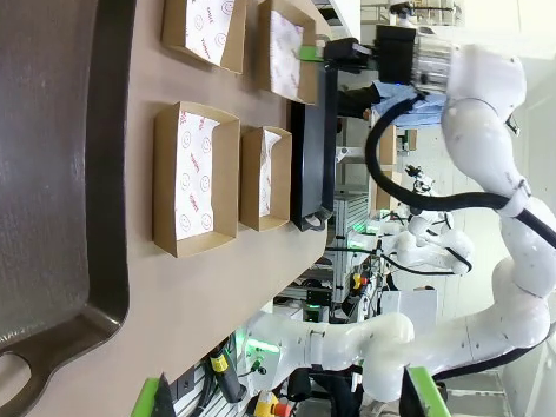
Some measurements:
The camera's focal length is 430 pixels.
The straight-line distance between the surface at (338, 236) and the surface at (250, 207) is 2253 millimeters.
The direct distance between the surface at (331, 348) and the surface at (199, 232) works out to 639 millimeters.
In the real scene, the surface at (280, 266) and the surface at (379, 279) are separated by 2360 millimeters, point to point.
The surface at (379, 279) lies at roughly 3007 millimeters from the camera.
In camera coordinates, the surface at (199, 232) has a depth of 475 millimeters.
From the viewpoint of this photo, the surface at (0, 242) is 228 millimeters away.
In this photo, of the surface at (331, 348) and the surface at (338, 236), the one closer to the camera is the surface at (331, 348).
